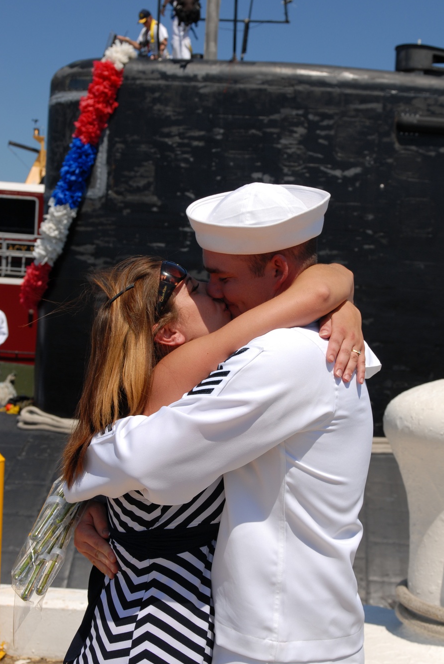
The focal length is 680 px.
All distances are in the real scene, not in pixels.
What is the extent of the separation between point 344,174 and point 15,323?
8541 millimetres

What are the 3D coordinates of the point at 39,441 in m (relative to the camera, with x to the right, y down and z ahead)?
(-1.58, 0.95, 5.92)

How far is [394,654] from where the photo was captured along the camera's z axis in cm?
285

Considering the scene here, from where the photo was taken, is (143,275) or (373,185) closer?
(143,275)

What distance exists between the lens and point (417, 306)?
556 cm

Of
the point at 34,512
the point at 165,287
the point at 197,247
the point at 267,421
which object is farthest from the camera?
the point at 197,247

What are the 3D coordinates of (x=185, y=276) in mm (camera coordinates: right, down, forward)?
(-88, -133, 1637)

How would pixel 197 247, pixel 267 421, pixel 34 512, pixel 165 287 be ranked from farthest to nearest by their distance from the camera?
pixel 197 247 → pixel 34 512 → pixel 165 287 → pixel 267 421

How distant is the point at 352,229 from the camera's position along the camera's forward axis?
551 centimetres

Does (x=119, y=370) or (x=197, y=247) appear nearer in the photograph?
(x=119, y=370)

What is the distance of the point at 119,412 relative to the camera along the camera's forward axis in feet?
5.02

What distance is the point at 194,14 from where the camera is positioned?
21.4ft

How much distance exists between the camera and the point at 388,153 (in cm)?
548

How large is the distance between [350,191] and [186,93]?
1.52 meters

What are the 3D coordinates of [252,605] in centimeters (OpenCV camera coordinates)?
(6, 54, 134)

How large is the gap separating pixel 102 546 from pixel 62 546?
265 mm

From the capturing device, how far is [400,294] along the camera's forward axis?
556 cm

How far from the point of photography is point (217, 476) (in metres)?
1.35

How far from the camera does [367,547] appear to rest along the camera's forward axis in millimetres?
4453

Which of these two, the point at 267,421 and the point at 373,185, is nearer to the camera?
the point at 267,421

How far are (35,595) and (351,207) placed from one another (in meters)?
4.33

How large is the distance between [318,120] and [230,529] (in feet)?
15.1

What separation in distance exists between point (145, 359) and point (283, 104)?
4369 mm
